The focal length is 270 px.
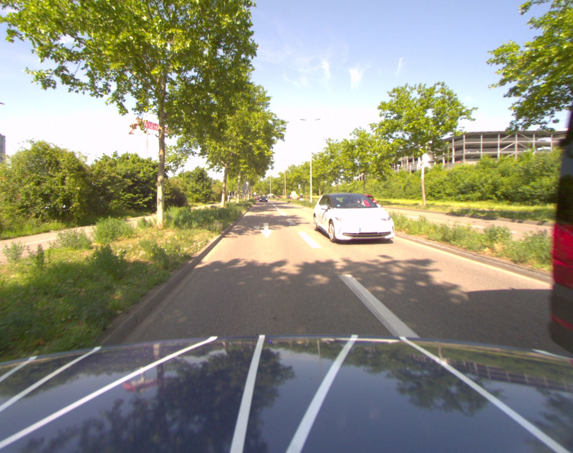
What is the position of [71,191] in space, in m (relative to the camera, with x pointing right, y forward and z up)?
(-10.24, 11.97, 1.64)

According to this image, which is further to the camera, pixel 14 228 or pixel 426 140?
pixel 426 140

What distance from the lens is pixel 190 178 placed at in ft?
146

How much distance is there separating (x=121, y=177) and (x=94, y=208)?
517 centimetres

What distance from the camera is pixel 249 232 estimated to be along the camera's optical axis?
1186cm

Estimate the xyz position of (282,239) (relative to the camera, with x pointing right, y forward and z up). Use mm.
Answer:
(-207, 9910, -448)

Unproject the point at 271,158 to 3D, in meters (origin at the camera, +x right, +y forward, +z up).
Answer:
(-2.41, 39.81, 10.16)

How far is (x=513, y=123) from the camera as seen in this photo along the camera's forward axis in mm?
14234

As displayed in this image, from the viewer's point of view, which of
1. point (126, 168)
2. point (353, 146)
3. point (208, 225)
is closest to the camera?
point (208, 225)

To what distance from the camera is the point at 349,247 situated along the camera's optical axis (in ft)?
27.4

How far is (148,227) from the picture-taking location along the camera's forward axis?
453 inches

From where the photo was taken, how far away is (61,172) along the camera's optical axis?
12.2 meters

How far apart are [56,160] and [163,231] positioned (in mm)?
7409

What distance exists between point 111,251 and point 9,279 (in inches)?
102

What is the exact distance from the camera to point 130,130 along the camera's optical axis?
9321 mm

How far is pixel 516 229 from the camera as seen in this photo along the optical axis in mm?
12296

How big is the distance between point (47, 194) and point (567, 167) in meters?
16.1

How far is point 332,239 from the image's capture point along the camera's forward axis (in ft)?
28.0

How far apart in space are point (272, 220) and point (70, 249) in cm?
1091

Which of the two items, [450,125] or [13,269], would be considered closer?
[13,269]

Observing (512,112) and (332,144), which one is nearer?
(512,112)

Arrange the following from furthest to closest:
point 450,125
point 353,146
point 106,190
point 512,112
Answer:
point 353,146 → point 450,125 → point 106,190 → point 512,112

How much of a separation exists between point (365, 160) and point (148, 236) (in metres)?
32.7
